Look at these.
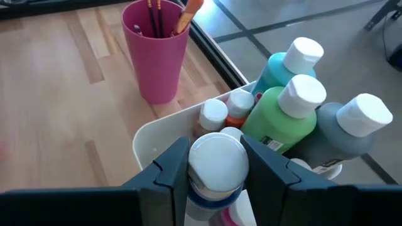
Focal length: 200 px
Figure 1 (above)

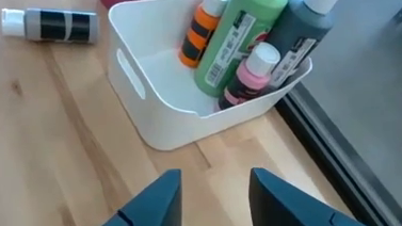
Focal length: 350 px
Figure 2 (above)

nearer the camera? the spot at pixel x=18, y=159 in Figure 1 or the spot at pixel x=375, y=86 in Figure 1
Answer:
The spot at pixel x=18, y=159 in Figure 1.
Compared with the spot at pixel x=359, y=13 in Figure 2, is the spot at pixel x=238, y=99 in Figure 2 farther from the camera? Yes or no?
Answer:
No.
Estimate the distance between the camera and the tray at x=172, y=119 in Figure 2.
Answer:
29.9 centimetres.
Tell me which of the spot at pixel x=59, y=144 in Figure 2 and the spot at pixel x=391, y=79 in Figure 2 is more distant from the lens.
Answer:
The spot at pixel x=391, y=79 in Figure 2.
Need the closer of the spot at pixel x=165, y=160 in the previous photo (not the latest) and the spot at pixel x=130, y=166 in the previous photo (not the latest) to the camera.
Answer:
The spot at pixel x=165, y=160 in the previous photo (not the latest).
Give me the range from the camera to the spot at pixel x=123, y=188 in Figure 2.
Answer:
31.5 centimetres.
